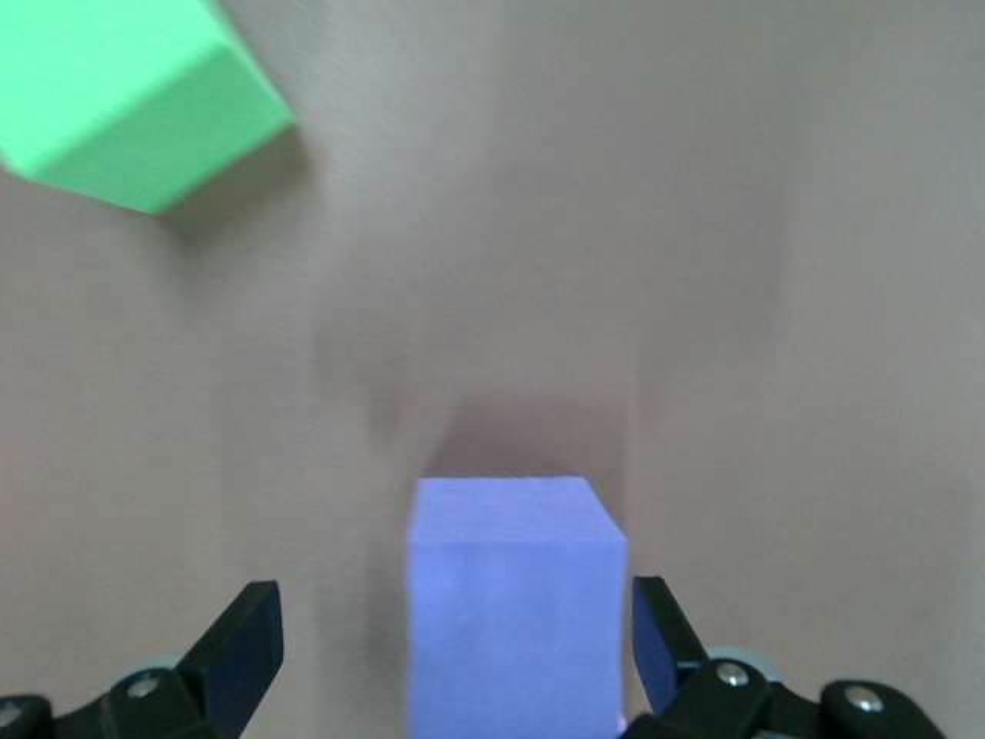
- Cam view up-or-down from the gripper axis for the green block at pixel column 131, row 99: Up
- the green block at pixel column 131, row 99 left-right offset from the gripper axis: Left by 7.7 centimetres
- left or right from the jaws to the purple block at pixel column 517, row 558: Right
